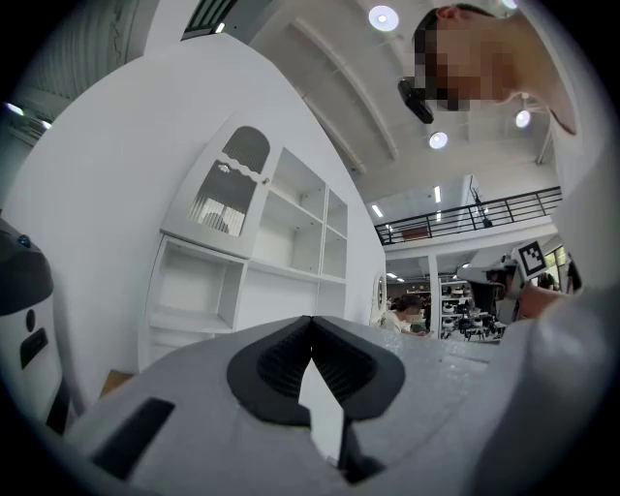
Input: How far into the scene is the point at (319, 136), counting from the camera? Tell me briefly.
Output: Looks like 1.54 m.
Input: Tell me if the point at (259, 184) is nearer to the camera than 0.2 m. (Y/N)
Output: N
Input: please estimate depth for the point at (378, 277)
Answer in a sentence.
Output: That's 2.12 m.
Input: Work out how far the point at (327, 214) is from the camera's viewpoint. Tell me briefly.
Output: About 1.27 m.
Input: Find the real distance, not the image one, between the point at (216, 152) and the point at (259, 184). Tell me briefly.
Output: Approximately 0.21 m.
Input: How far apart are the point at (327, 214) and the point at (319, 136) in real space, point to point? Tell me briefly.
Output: About 1.10 m apart.
